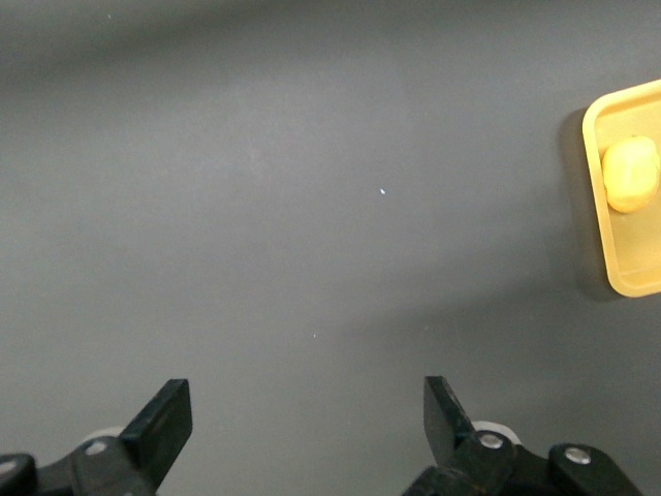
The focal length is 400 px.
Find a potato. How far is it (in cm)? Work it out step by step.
Position in the image: (630, 174)
Edges: (626, 139), (638, 209)
Apparent size = √((638 − 626)² + (209 − 139)²) = 71 px
True size ≈ 8.7 cm
Distance from the camera = focal length × true size ÷ apparent size = 400 × 8.7 ÷ 71 = 49.0 cm
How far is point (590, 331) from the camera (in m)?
0.563
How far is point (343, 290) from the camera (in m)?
0.568
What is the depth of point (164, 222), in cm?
56.4
